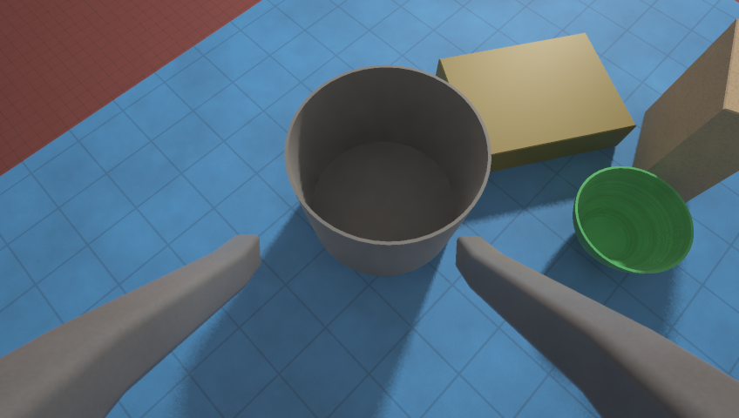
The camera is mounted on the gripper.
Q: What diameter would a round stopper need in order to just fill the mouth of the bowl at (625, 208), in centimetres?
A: 8
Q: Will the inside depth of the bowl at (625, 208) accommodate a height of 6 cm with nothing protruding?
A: no
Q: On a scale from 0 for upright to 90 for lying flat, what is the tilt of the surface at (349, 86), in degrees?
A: 3
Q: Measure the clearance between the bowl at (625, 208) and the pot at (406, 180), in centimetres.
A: 7
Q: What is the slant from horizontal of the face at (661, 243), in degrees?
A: 61
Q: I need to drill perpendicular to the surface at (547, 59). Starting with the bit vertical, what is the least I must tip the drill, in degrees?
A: 0
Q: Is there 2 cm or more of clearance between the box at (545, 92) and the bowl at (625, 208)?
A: yes
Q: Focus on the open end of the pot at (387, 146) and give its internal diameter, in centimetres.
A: 13
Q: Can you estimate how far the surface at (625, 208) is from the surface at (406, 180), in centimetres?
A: 17
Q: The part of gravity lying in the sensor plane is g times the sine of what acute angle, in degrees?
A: 23
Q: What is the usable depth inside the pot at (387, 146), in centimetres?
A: 9
